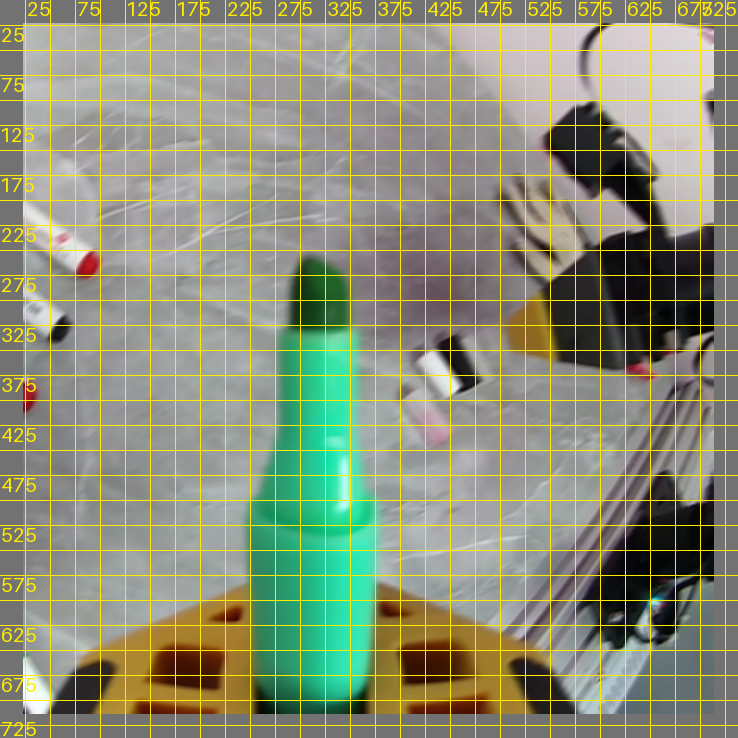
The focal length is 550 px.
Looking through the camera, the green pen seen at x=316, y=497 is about five centimetres away.
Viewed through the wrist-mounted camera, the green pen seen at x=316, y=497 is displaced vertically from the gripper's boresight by five centimetres up.
